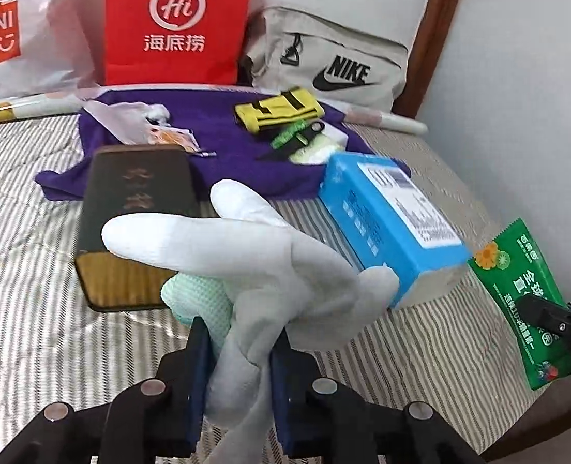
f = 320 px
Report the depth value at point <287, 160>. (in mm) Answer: about 363 millimeters
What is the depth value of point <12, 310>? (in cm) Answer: about 15.8 centimeters
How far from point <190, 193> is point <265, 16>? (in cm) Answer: about 43.4 centimeters
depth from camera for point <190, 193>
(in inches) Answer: about 8.2 inches
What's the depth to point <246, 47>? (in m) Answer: about 0.501 meters
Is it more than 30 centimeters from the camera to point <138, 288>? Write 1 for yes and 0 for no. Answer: 0
